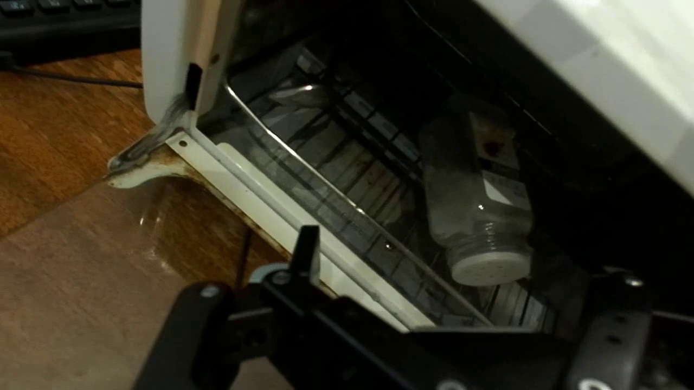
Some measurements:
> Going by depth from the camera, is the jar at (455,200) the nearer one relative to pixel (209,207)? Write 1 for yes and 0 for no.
1
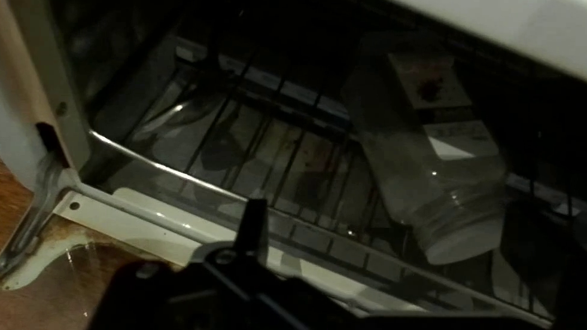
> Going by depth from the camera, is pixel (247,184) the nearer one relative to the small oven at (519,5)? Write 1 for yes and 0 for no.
0
